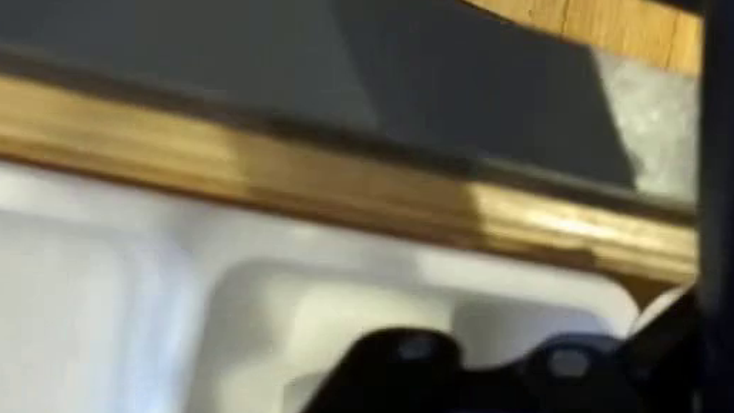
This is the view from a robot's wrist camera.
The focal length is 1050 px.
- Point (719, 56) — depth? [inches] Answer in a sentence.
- In camera coordinates, point (719, 56) has a depth of 4.0 inches.
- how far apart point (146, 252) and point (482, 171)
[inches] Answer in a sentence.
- The straight-line distance between point (146, 252) and point (482, 171) is 3.4 inches.
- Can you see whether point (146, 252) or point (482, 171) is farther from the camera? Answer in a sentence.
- For point (146, 252) versus point (482, 171), the deeper object is point (146, 252).
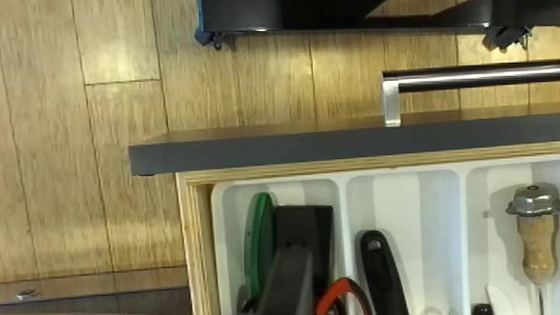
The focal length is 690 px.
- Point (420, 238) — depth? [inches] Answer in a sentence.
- In camera coordinates, point (420, 238) has a depth of 22.5 inches.
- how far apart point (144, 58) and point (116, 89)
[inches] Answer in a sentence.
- The straight-line distance between point (144, 58) and point (116, 89) is 3.2 inches.
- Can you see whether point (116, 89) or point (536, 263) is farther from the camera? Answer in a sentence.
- For point (116, 89) versus point (536, 263), the deeper object is point (116, 89).
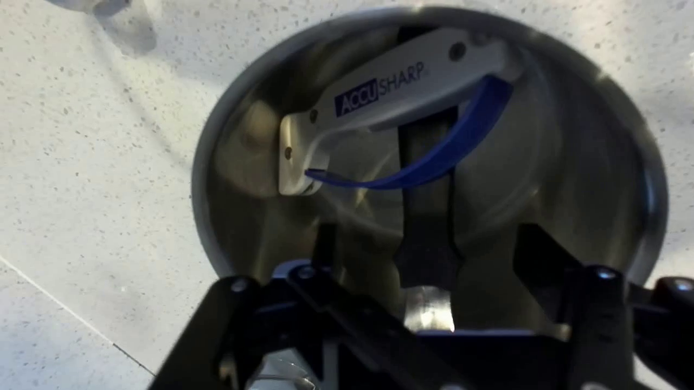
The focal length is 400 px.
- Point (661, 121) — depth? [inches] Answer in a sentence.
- In camera coordinates, point (661, 121) has a depth of 8.3 inches.
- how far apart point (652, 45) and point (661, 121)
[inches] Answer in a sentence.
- The straight-line distance between point (652, 45) and point (661, 121) is 1.6 inches.
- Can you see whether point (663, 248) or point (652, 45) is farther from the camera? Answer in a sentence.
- For point (663, 248) versus point (652, 45), the deeper object is point (663, 248).
